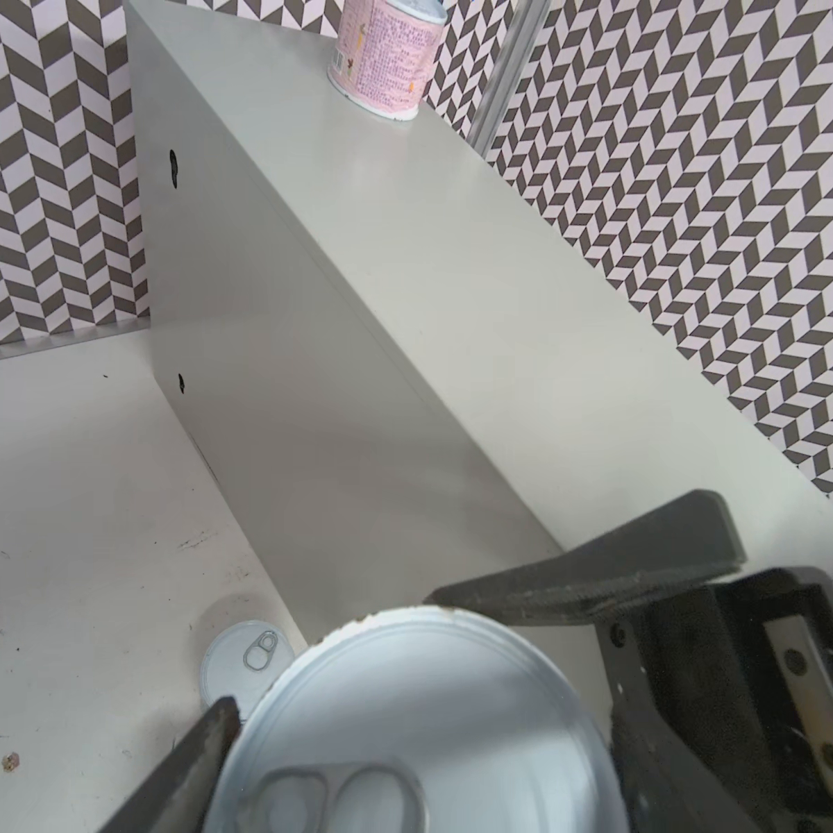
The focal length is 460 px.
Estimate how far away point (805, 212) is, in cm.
57.6
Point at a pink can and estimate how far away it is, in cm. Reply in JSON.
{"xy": [389, 39], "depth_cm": 32.1}
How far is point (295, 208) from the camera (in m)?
0.25
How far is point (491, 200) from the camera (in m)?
0.35
